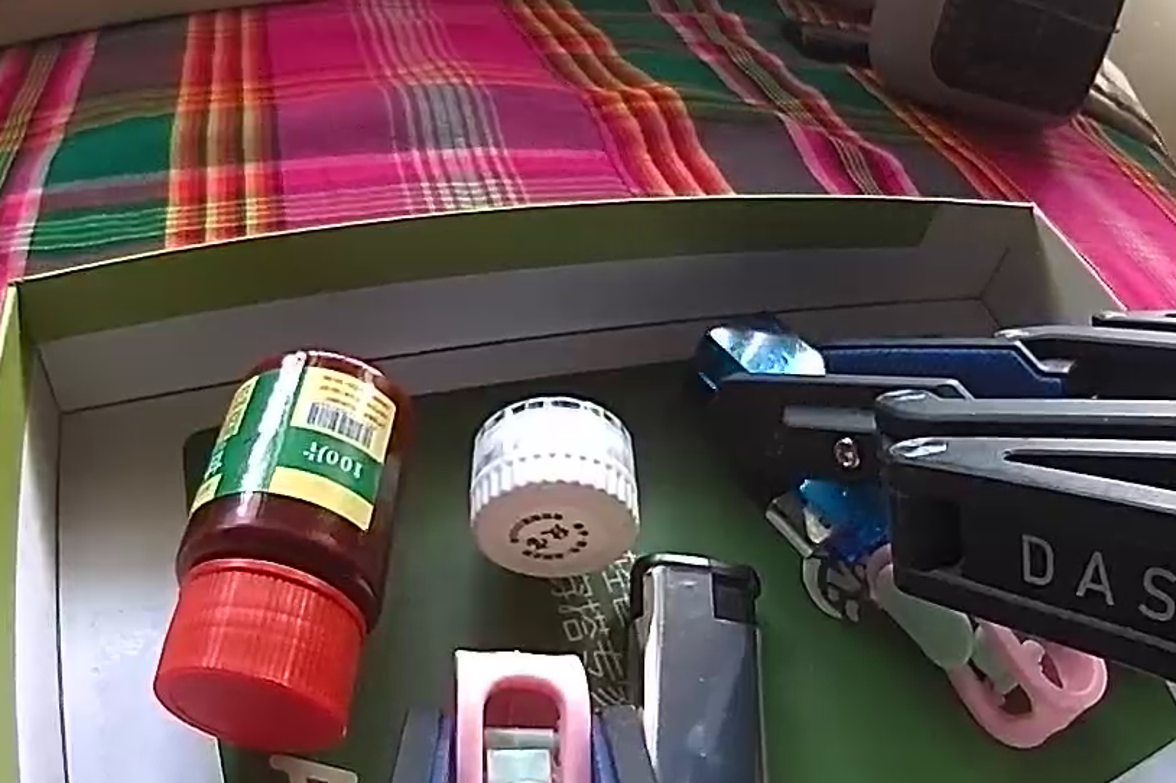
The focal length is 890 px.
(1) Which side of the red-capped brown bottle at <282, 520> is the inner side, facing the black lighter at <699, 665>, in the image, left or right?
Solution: Right
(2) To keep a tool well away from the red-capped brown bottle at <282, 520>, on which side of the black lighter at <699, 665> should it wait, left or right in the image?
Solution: Right
